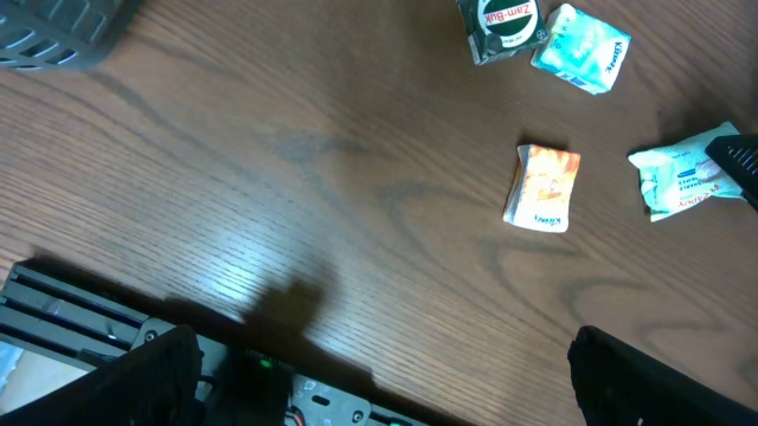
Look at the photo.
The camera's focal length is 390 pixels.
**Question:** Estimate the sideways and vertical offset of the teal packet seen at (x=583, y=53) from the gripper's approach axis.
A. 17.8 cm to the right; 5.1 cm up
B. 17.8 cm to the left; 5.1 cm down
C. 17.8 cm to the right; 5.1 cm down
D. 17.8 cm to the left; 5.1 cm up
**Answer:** A

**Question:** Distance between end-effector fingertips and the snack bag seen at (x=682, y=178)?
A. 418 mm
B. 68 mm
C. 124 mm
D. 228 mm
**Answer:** A

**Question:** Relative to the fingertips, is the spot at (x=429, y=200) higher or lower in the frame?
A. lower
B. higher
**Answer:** B

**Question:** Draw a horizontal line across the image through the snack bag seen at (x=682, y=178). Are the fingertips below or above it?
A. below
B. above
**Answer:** A

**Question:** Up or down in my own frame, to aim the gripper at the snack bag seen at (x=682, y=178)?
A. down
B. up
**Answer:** A

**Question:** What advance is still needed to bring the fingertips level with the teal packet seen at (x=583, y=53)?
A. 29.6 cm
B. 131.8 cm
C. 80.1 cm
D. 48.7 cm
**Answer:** A

